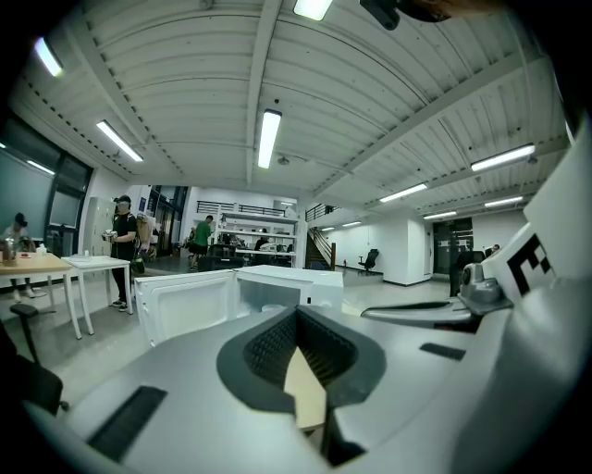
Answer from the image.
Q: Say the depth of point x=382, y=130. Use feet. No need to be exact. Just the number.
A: 5
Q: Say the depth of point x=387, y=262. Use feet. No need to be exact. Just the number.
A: 16
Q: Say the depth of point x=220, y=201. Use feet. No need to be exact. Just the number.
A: 17
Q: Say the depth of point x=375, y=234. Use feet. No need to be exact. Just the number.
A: 17
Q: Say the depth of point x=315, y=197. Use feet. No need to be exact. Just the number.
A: 13
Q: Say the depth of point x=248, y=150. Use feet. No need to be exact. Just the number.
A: 7
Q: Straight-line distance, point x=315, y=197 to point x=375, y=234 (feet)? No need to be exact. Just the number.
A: 10
